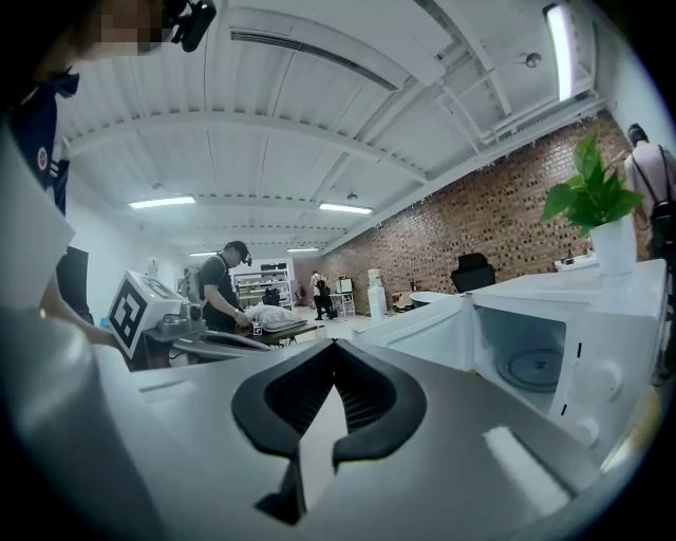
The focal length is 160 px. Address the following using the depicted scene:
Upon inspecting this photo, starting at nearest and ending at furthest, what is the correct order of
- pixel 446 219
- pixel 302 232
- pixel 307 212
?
pixel 446 219 → pixel 307 212 → pixel 302 232

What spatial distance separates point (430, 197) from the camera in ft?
8.754

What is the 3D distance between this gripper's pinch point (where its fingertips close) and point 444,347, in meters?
0.373

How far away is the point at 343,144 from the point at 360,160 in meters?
0.594

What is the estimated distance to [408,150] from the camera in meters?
2.076

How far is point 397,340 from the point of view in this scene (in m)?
0.273

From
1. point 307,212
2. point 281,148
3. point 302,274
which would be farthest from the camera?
point 302,274

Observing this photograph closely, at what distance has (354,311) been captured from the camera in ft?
16.717

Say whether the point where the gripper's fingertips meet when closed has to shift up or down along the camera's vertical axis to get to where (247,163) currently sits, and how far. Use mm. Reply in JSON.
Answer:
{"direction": "up", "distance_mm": 1557}

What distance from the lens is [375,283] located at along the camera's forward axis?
12.461 feet

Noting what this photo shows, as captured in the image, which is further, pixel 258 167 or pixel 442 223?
pixel 442 223

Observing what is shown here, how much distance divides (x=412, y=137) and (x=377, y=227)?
2.359 meters

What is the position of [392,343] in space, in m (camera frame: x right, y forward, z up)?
(0.100, 0.269, -0.144)

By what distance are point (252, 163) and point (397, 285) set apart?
3.651 m

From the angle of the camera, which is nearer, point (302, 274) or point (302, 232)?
point (302, 232)

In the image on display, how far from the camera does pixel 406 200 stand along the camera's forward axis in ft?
10.290

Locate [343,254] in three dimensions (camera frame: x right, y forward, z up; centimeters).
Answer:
(18.8, 551.7, 41.6)

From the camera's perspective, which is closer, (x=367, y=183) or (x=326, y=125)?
(x=326, y=125)

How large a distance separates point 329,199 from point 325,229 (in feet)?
5.052

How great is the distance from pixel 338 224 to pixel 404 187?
2.239 metres

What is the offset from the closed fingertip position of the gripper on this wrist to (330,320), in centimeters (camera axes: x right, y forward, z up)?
(-23.6, 437.5, -154.0)

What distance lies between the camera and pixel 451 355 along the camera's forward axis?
32.8 centimetres

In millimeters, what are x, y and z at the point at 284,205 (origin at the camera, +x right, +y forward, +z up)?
(-1115, 3095, 1257)

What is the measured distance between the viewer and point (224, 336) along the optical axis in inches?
6.32

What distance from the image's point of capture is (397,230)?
345.3 centimetres

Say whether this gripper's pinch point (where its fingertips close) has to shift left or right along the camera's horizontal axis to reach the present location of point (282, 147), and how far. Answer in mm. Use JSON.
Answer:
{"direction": "left", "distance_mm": 746}

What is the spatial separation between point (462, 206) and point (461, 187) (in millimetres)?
337
